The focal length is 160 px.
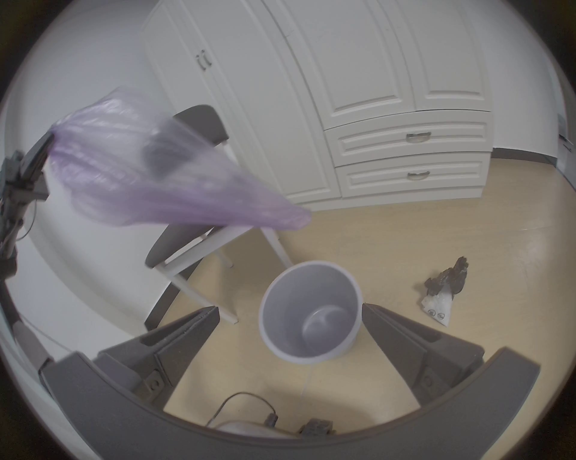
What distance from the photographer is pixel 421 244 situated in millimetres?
508

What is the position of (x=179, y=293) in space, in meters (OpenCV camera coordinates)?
(-0.760, 0.437, 0.903)

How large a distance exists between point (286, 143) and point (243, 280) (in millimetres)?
730

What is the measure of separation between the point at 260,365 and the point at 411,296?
0.557 meters

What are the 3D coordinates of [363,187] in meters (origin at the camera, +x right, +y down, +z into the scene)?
(0.386, -0.221, 0.741)

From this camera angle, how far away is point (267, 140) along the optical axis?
727mm

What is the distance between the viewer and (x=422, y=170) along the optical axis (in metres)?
0.547

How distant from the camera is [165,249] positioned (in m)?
0.334

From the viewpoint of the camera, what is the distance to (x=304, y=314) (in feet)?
1.572

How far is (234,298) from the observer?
0.703m

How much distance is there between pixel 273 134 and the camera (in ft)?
2.278

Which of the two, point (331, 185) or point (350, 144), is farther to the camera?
point (331, 185)

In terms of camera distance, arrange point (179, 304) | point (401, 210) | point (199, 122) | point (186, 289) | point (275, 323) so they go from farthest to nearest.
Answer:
point (179, 304), point (401, 210), point (199, 122), point (186, 289), point (275, 323)

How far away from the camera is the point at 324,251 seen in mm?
709

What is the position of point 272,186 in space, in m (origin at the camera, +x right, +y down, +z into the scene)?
(-0.096, -0.276, 0.940)

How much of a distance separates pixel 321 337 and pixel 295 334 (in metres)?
0.093

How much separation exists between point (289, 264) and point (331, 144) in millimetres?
554

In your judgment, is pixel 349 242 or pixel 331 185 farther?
pixel 331 185

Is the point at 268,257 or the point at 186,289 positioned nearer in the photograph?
the point at 186,289

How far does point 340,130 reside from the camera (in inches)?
22.78

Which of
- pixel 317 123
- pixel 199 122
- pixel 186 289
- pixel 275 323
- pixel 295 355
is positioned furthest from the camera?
pixel 317 123

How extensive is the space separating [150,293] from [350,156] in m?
1.378

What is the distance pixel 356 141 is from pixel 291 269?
1.954 feet
